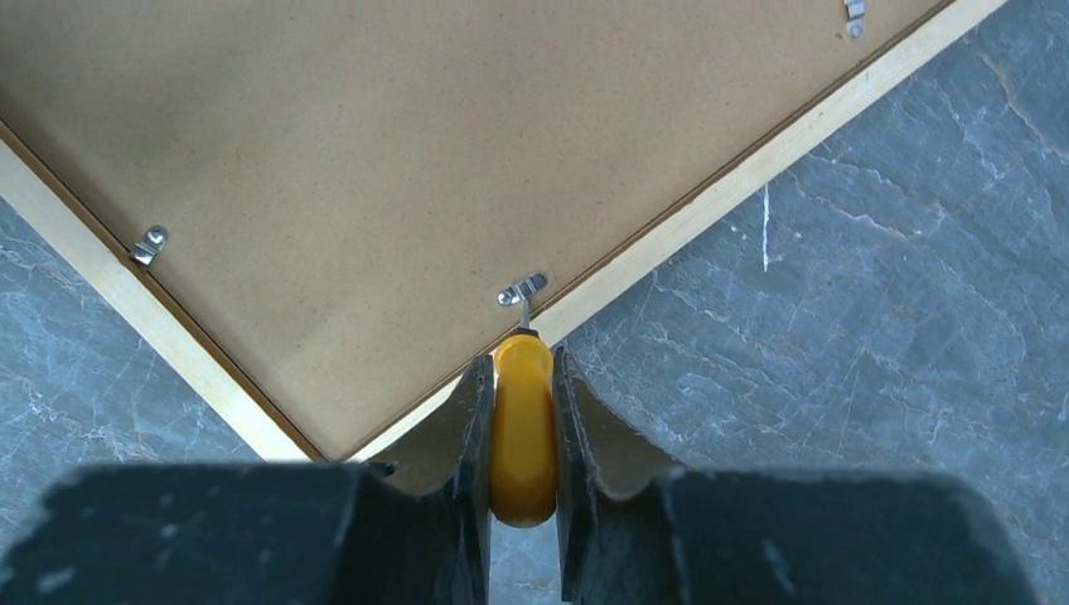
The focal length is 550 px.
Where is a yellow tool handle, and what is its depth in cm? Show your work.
Pixel: (521, 435)
Opposite edges: (492, 430), (554, 430)
Apparent size = 554 - 492 = 62 px
Physical size ≈ 1.0 cm
Depth = focal length · physical size / apparent size = 550 · 1.0 / 62 = 8.9 cm
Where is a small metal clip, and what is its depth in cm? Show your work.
Pixel: (146, 248)
Opposite edges: (135, 262), (164, 229)
Apparent size = √((164 - 135)² + (262 - 229)²) = 44 px
Physical size ≈ 1.7 cm
Depth = focal length · physical size / apparent size = 550 · 1.7 / 44 = 21.2 cm
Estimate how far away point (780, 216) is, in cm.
26.6
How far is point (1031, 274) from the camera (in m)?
0.297
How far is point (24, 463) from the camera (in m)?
0.230
